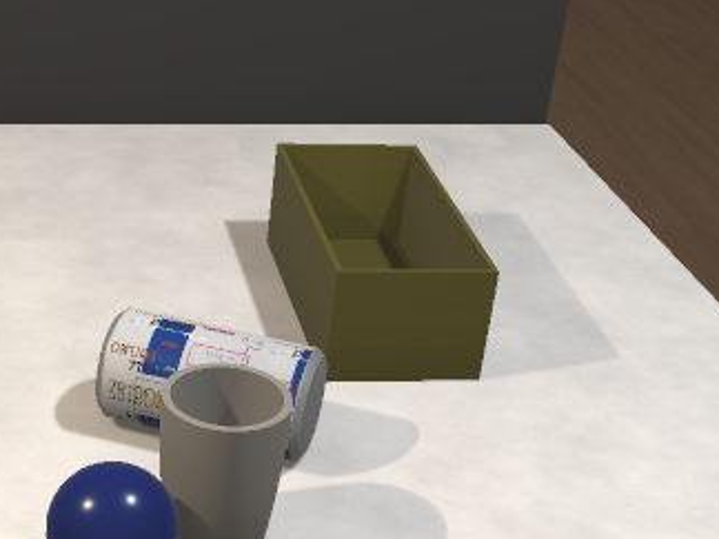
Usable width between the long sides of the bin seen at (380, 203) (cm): 9.4
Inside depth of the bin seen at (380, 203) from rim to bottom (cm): 7.3
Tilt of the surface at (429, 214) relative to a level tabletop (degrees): 90
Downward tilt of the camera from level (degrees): 26
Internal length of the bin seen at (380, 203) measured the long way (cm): 19.2
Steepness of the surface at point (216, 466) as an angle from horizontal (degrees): 87
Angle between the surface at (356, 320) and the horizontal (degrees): 90
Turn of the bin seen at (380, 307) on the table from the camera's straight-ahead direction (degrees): 16
